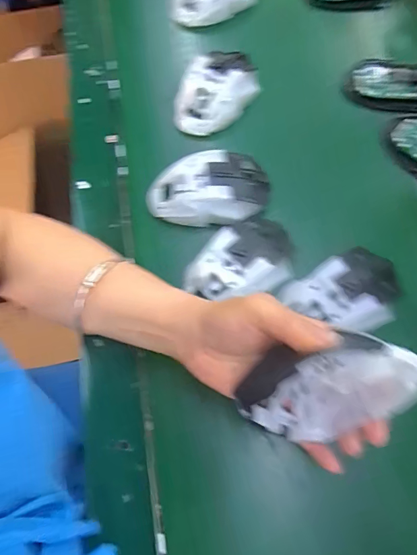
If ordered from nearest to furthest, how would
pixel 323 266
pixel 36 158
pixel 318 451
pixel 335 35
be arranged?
1. pixel 318 451
2. pixel 323 266
3. pixel 335 35
4. pixel 36 158

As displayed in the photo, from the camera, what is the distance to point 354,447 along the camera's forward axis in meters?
0.238

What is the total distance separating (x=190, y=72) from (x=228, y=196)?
0.159 metres

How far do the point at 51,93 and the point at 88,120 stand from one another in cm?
37.6

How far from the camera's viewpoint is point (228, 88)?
0.398m

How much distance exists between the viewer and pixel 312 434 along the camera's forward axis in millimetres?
261

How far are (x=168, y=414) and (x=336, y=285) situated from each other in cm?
24.8

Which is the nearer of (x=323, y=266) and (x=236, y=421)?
(x=323, y=266)

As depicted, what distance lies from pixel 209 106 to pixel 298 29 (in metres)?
0.179

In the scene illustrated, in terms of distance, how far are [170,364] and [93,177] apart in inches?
8.65

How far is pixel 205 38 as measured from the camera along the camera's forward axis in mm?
471

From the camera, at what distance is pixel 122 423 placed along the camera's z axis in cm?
31.7

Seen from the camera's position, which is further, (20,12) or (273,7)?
(20,12)

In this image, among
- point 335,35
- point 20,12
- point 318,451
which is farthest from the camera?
point 20,12

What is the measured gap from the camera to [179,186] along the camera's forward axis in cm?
36.7

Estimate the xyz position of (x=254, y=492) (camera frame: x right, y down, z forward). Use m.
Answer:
(0.050, 0.231, 0.421)

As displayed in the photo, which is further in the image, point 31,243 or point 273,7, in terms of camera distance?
point 273,7

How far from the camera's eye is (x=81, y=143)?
0.421 m

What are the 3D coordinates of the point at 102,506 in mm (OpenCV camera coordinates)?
(-80, 173, 299)

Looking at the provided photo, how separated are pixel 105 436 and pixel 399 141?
39.2 centimetres

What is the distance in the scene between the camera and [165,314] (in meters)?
0.275

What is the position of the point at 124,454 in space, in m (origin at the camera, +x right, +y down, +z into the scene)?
(-0.065, 0.138, 0.308)

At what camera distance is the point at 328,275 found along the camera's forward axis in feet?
1.049
